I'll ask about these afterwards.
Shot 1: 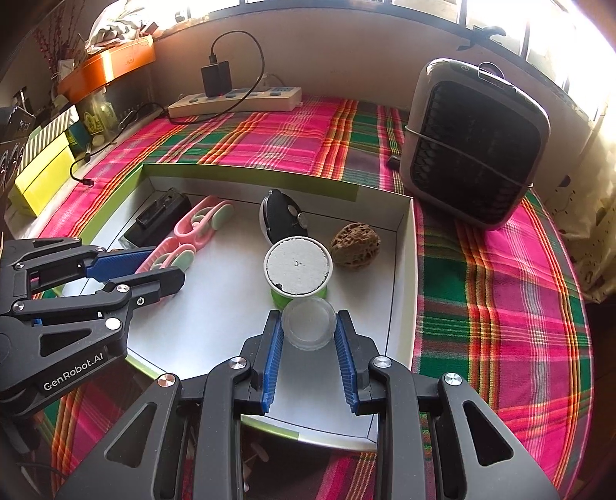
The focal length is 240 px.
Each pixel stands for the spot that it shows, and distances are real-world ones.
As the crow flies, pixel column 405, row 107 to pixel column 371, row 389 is 47 centimetres.
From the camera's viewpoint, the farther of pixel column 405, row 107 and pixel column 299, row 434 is pixel column 405, row 107.
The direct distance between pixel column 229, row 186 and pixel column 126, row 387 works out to 17 centimetres.
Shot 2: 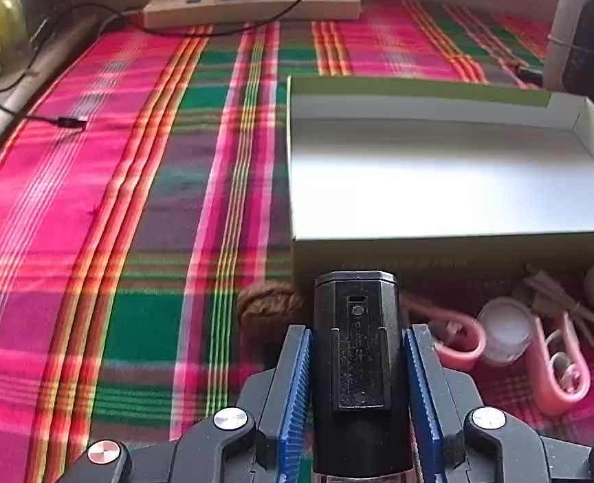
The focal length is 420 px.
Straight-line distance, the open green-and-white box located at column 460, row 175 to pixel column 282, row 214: 12 centimetres.
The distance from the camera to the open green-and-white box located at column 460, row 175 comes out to 25 centimetres.
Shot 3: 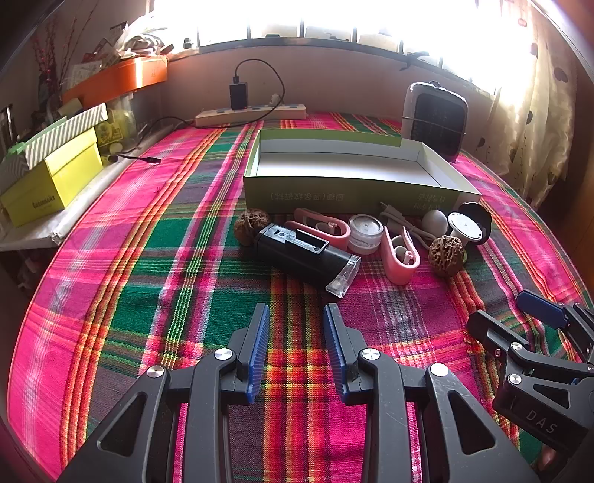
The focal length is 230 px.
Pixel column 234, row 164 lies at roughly 27 centimetres from the camera.
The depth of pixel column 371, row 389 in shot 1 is 7 centimetres.
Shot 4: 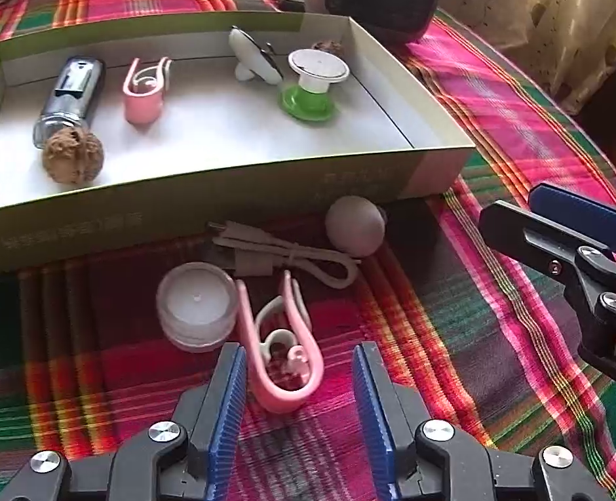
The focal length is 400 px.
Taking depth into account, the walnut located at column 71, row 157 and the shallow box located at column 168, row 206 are 5 centimetres apart.
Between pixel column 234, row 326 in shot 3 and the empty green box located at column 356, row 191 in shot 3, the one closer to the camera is pixel column 234, row 326 in shot 3.
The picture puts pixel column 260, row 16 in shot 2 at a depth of 43 centimetres.
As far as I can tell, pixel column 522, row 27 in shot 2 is 49 centimetres from the camera.
